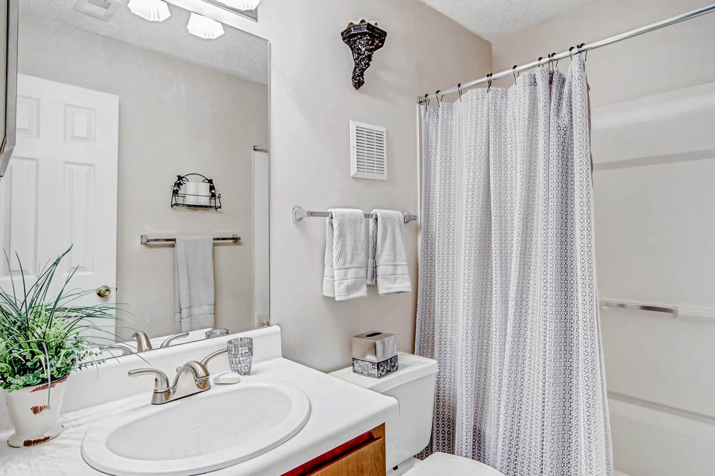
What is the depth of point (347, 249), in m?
1.49
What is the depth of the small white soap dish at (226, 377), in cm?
111.0
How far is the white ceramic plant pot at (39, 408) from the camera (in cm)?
79.5
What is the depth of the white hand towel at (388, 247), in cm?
164.9
